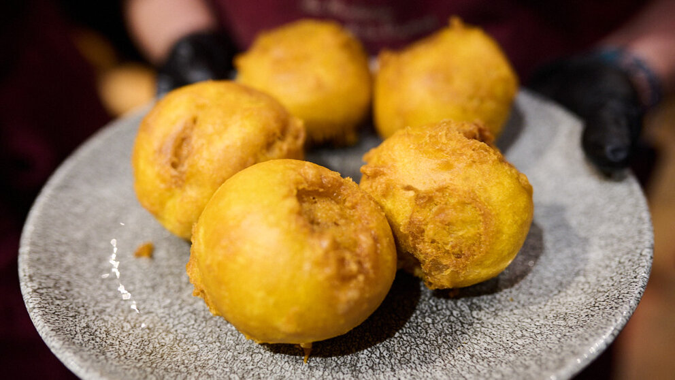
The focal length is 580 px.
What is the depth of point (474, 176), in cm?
25.4
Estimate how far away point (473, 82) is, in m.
0.325
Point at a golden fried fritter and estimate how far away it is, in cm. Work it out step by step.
Pixel: (291, 253)
Edge pixels: (193, 245), (395, 261)
Span in pixels = √((395 − 193)² + (261 − 245)²) = 203 px
Real span ≈ 8.0 cm
Depth = focal length × real span / span in pixels = 580 × 8.0 / 203 = 22.9 cm
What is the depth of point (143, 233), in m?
0.313
